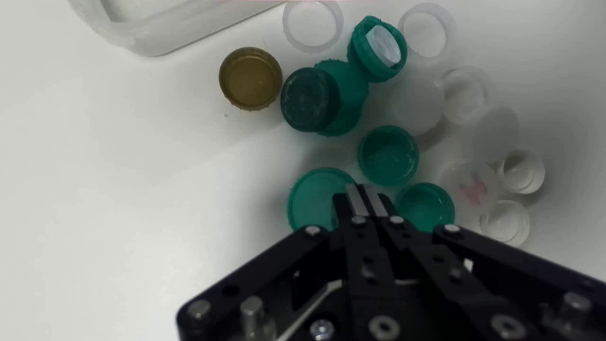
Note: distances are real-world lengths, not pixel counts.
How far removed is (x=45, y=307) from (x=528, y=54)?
1.217 ft

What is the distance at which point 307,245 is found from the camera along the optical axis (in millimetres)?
113

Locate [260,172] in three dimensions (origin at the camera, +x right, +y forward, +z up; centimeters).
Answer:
(-2.5, 21.6, -0.1)

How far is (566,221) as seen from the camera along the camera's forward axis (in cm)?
23.9

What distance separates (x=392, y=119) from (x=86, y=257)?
217 millimetres

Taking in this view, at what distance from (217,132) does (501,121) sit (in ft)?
0.634

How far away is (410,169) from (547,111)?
12.1 centimetres

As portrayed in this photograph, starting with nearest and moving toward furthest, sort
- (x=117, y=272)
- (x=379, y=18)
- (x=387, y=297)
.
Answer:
1. (x=387, y=297)
2. (x=117, y=272)
3. (x=379, y=18)

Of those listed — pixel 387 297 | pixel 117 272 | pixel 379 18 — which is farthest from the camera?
pixel 379 18

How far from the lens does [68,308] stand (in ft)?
0.649

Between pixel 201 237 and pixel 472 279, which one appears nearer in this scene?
pixel 472 279

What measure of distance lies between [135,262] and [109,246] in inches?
0.75

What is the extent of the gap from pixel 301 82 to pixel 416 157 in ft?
0.303

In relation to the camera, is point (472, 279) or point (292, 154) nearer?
point (472, 279)

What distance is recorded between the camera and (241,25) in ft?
0.723

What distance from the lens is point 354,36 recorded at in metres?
0.207

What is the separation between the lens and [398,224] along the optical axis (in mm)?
124

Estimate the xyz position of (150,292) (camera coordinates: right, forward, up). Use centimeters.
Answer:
(-9.2, 20.4, -7.7)

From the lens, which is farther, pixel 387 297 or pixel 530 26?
pixel 530 26

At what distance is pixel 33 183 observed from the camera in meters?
0.200

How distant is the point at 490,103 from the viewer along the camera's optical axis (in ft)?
0.781

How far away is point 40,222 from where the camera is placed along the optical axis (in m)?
0.199

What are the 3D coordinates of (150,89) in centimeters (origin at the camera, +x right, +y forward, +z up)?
(-9.6, 21.1, 5.3)
